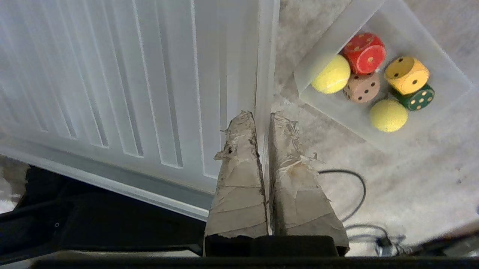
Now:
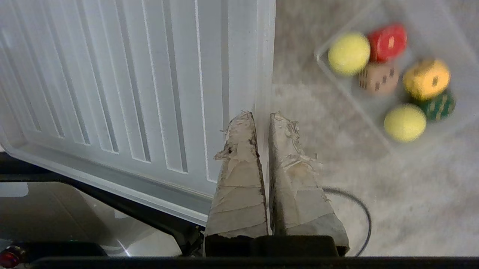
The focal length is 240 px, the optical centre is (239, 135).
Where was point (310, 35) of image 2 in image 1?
[288, 57]
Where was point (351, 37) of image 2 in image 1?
[332, 64]
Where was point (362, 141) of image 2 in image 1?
[351, 130]
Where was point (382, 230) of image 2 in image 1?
[375, 186]
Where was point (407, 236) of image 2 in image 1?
[396, 185]
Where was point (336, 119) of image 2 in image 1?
[325, 120]
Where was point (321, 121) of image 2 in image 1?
[311, 125]
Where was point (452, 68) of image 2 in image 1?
[430, 67]
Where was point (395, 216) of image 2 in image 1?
[385, 175]
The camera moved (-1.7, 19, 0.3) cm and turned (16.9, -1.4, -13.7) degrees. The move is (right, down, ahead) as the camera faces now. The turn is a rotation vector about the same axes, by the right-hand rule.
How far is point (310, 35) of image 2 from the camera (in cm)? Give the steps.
In image 1: (288, 57)
Lens distortion: small
With the camera's turn undone = (288, 57) rotated by (-16.9, 1.4, 13.7) degrees = (300, 143)
Disparity in y = 143 - 35 = 108 px
Pixels from centre = 143 - 135 = 8 px
Depth = (focal length × move down - pixels from centre × move ahead) / disparity = (240 × 19 - 8 × 0.3) / 108 = (4560 - 2.4) / 108 = 4557.6 / 108 = 42.2 cm
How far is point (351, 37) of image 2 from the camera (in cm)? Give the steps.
In image 1: (332, 64)
Lens distortion: small
With the camera's turn undone = (332, 64) rotated by (-16.9, 1.4, 13.7) degrees = (342, 160)
Disparity in y = 160 - 37 = 123 px
Pixels from centre = 160 - 135 = 25 px
Depth = (focal length × move down - pixels from centre × move ahead) / disparity = (240 × 19 - 25 × 0.3) / 123 = (4560 - 7.5) / 123 = 4552.5 / 123 = 37.0 cm
